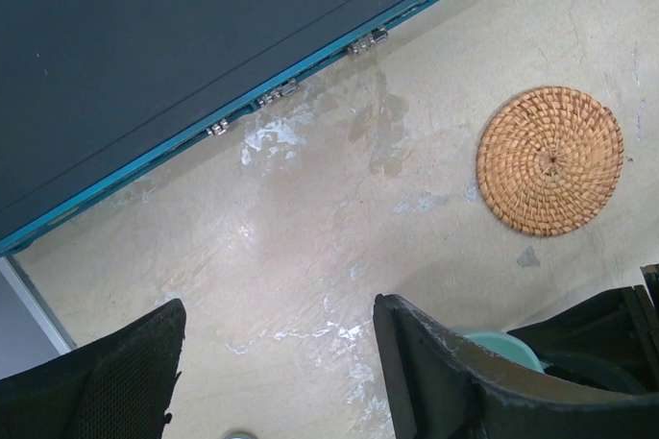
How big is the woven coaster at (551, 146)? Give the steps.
Real size ≈ 10.5 cm
Edge pixels: (516, 227), (583, 93)
Size in pixels = √((583 − 516)² + (227 − 93)²) = 150 px
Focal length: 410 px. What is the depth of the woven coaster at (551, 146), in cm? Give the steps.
Distance from the camera = focal length × real size / size in pixels = 410 × 10.5 / 150 = 28.7 cm
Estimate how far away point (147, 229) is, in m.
0.307
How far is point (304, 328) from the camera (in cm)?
31.9
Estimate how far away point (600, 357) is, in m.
0.224
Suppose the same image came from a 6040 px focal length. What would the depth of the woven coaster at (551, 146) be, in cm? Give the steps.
Distance from the camera = focal length × real size / size in pixels = 6040 × 10.5 / 150 = 422.8 cm
